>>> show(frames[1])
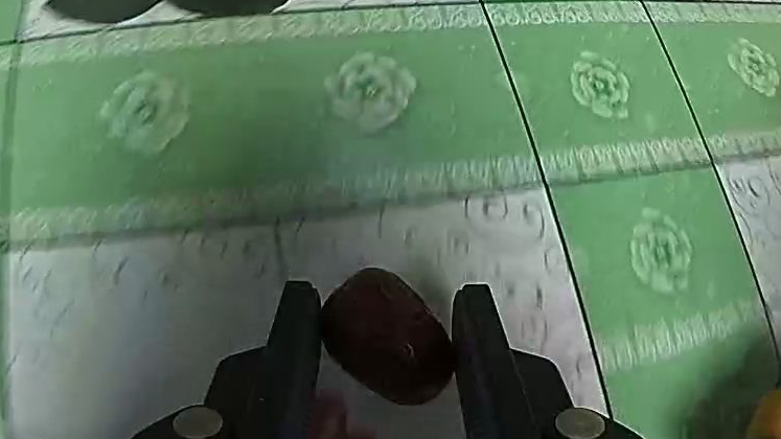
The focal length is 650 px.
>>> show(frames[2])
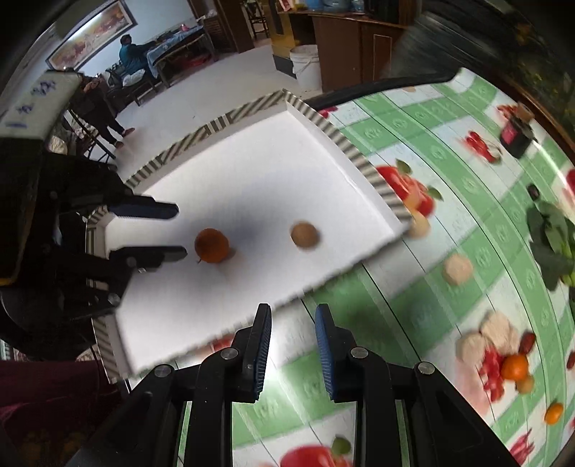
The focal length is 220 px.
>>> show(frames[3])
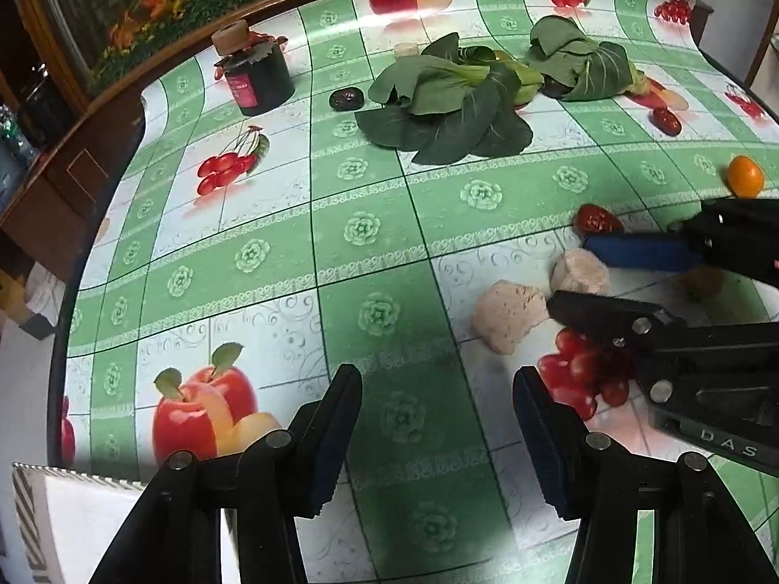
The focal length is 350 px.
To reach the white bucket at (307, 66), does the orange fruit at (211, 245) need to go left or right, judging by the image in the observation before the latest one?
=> right
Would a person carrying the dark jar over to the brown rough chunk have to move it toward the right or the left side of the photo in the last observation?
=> right
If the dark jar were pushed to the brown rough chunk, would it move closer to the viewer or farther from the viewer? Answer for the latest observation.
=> closer
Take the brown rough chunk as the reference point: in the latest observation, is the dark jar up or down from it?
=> up
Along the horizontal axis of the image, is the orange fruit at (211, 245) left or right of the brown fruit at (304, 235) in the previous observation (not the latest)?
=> left
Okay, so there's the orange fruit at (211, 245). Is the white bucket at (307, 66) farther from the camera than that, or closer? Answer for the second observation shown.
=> farther
